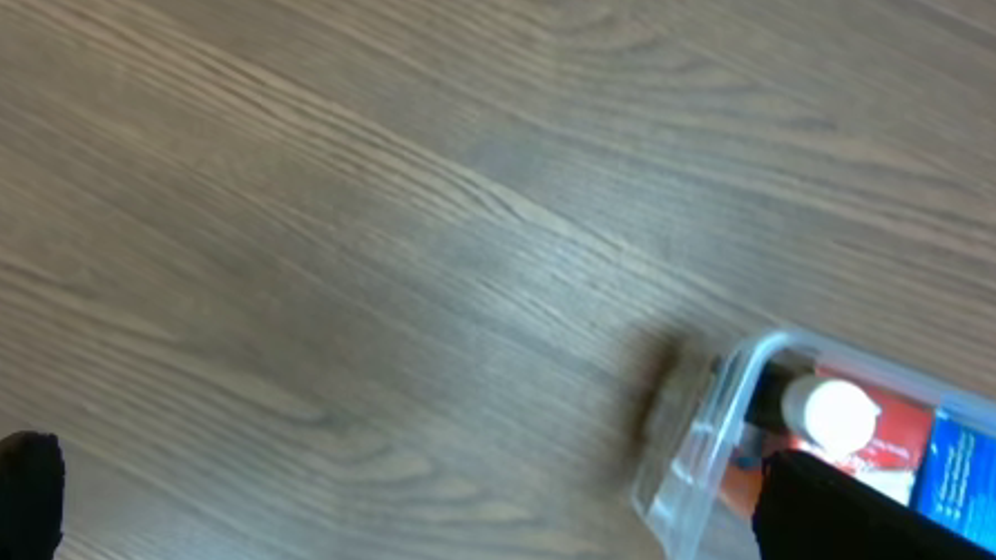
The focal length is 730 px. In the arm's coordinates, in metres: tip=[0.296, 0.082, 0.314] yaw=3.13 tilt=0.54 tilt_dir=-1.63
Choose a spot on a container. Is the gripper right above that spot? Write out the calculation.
Container: at (688, 529)
Spot straight below the gripper: (388, 325)
Gap right in the image ≈ 0.133 m
Gap up in the image ≈ -0.085 m
Image right, in the arm's axes = (cos(yaw), sin(yaw)) = (cos(3.13), sin(3.13)) = (-1.000, 0.012)
Image up, in the arm's axes = (-sin(yaw), cos(yaw)) = (-0.012, -1.000)
Move = gap right × image right + gap up × image up = 0.133 × (-1.000, 0.012) + (-0.085) × (-0.012, -1.000) = (-0.132, 0.087) m
Target = tip + move = (0.296, 0.082) + (-0.132, 0.087) = (0.164, 0.169) m
Distance to move = √((-0.132)² + 0.087²) = 0.158 m
Lined up (within 0.02 m)? 0.158 ≥ 0.02, so no
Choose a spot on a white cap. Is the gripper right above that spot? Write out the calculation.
White cap: at (829, 409)
Spot straight below the gripper: (388, 325)
Gap right in the image ≈ 0.187 m
Gap up in the image ≈ -0.029 m
Image right, in the arm's axes = (cos(yaw), sin(yaw)) = (cos(3.13), sin(3.13)) = (-1.000, 0.012)
Image up, in the arm's axes = (-sin(yaw), cos(yaw)) = (-0.012, -1.000)
Move = gap right × image right + gap up × image up = 0.187 × (-1.000, 0.012) + (-0.029) × (-0.012, -1.000) = (-0.187, 0.031) m
Target = tip + move = (0.296, 0.082) + (-0.187, 0.031) = (0.109, 0.113) m
Distance to move = √((-0.187)² + 0.031²) = 0.190 m
Lined up (within 0.02 m)? 0.190 ≥ 0.02, so no
